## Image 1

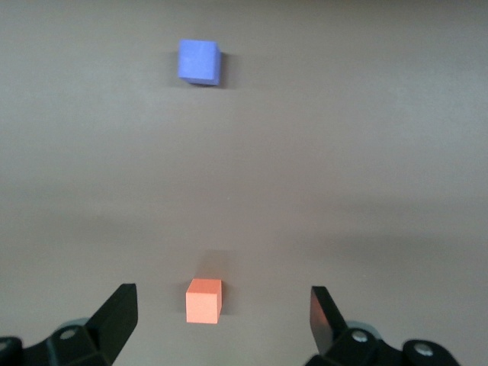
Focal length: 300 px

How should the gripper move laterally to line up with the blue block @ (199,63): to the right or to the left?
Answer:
left
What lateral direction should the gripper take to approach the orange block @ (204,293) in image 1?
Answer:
left
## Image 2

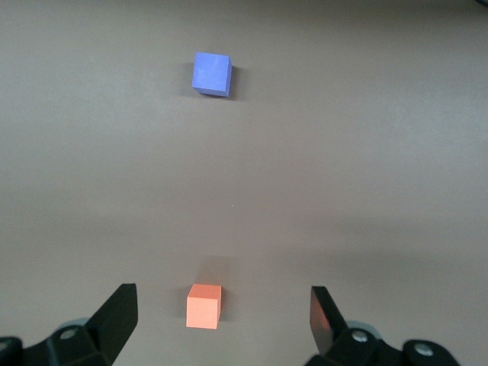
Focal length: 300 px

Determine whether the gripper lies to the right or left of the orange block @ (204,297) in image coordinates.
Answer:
right
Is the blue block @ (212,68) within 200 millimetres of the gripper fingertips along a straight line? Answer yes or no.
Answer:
no
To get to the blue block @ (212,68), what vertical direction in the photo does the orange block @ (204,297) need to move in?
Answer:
up
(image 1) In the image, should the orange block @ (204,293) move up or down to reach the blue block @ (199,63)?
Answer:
up
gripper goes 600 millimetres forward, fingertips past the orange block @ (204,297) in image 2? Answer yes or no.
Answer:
yes
